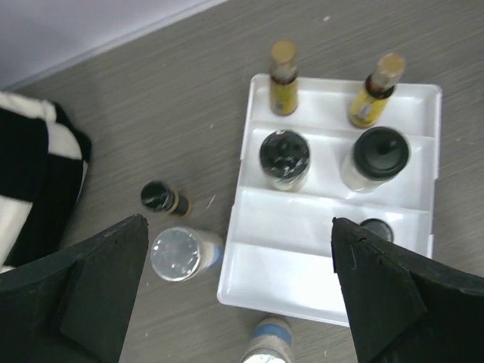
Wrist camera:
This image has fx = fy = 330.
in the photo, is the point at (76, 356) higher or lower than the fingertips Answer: In the photo, the point at (76, 356) appears lower than the fingertips.
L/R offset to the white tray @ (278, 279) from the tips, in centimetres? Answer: Should be 5.3 cm to the right.
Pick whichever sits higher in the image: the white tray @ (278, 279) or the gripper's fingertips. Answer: In the image, the gripper's fingertips appear higher than the white tray @ (278, 279).
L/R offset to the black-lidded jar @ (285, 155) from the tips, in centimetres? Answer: Should be 5.2 cm to the right.
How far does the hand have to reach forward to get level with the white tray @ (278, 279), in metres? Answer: The white tray @ (278, 279): 0.116 m.
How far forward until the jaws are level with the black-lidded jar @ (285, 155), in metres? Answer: Looks like 0.196 m.
